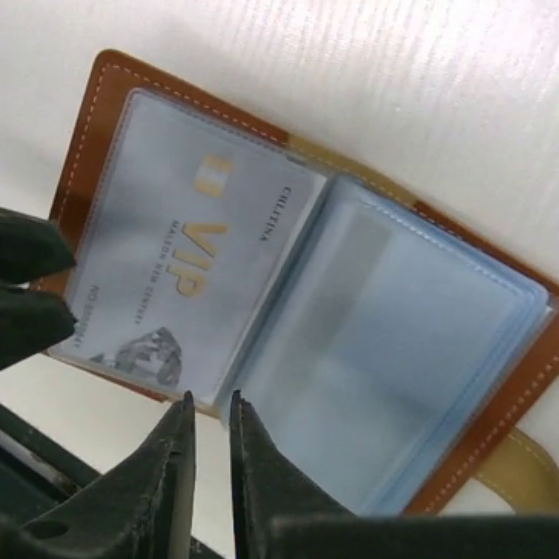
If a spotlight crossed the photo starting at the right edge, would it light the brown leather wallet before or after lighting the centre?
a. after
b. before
a
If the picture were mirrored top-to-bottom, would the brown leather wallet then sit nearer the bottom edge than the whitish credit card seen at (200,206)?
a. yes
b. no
a
